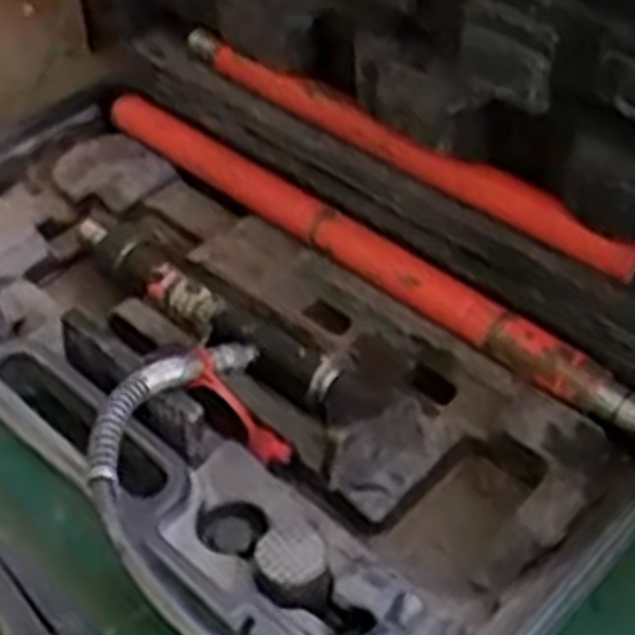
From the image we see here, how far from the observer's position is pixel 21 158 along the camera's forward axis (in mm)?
1189

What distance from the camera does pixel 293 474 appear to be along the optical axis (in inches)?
35.12

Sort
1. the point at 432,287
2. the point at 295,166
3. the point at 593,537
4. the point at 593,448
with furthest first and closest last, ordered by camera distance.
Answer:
the point at 295,166 → the point at 432,287 → the point at 593,448 → the point at 593,537

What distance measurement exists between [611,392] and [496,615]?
0.215 m

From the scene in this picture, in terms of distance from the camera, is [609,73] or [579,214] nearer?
[609,73]

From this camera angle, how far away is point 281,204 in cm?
106.9

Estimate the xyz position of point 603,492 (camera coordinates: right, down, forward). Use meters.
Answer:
(0.210, 0.128, 0.831)

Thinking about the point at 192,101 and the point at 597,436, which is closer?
the point at 597,436

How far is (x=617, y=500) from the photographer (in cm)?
81.0

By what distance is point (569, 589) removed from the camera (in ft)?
2.503

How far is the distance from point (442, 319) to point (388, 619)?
307 mm

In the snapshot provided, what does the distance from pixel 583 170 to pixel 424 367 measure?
0.214 metres

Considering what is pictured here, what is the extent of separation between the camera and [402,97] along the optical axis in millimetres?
1004

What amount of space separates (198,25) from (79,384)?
0.456m

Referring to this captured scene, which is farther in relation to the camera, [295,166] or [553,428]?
[295,166]

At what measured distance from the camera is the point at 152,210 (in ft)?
3.785

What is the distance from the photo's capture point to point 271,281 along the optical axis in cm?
107.2

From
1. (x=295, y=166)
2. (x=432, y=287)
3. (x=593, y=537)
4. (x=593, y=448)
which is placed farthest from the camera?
(x=295, y=166)

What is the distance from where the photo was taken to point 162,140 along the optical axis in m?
1.175

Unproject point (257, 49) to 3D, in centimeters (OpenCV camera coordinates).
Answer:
(-6.2, -27.3, 112.3)

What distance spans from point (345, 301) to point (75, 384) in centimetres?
25.1

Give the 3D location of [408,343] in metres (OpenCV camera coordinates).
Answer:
(0.079, 0.022, 0.974)

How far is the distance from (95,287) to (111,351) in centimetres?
19.7
